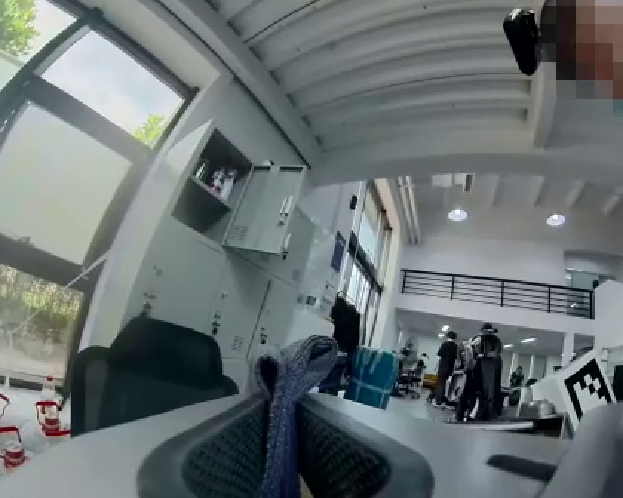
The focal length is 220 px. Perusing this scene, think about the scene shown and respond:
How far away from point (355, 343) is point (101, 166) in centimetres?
306.5

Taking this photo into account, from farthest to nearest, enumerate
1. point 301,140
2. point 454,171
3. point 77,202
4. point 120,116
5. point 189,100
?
point 301,140 → point 454,171 → point 189,100 → point 120,116 → point 77,202

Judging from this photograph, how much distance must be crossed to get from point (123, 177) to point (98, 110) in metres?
0.469

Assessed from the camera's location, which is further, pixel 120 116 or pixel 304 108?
pixel 304 108

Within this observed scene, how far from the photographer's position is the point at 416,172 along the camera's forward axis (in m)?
1.910

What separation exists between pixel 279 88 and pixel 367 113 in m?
0.756

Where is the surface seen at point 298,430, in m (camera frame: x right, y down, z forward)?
(-0.003, 0.080, 0.081)

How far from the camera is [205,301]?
802mm

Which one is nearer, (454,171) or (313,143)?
(454,171)

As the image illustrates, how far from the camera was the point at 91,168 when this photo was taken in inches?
36.88

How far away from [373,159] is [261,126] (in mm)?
989

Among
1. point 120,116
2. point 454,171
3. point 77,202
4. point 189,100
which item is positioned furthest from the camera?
point 454,171

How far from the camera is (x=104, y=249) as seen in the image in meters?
0.993

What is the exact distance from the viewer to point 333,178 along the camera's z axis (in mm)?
2313

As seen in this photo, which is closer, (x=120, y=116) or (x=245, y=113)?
(x=120, y=116)

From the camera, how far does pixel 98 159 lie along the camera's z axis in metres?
0.971

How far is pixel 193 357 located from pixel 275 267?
651mm

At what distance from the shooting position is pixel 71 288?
80.0 cm

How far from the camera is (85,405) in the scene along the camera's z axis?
0.336 m

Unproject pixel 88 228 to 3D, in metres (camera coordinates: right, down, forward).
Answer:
(-1.253, -0.167, 0.930)

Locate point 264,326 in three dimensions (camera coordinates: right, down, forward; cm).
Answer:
(-23.9, 40.3, 110.0)

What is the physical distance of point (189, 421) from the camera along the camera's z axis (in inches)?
2.29

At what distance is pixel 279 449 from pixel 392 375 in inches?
111.05
